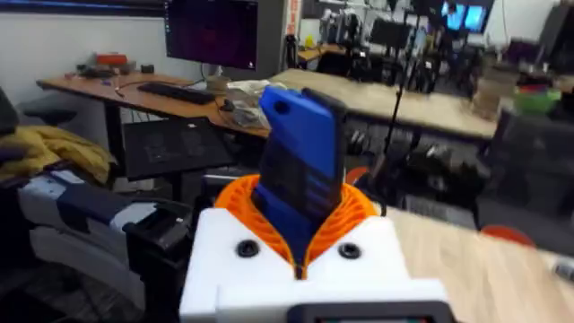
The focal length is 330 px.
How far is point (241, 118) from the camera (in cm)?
138.3
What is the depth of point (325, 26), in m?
4.171
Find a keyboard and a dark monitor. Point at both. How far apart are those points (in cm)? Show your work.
Keyboard: pixel (198, 97), depth ≈ 159.6 cm
Dark monitor: pixel (210, 25), depth ≈ 170.6 cm
Gap in the image plane ≈ 39.5 cm
Depth gap = 170.6 − 159.6 = 11.0 cm
Distance = √(gap in the image plane² + depth gap²) = √(39.5² + 11.0²) = 41.0 cm
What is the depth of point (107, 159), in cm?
143.7
